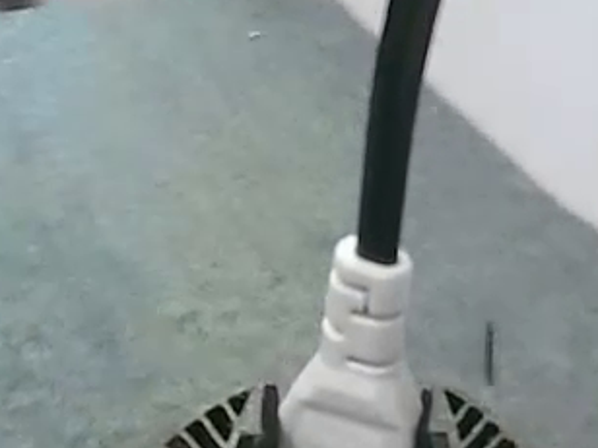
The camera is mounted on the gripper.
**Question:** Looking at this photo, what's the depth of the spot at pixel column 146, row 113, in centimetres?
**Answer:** Looks like 62 centimetres.

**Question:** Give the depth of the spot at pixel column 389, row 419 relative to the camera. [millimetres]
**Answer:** About 125 millimetres.

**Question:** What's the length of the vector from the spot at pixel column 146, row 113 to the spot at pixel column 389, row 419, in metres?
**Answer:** About 0.52 metres.

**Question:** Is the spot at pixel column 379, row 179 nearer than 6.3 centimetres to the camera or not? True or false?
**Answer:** False.

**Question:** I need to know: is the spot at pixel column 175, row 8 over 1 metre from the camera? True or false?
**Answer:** False.

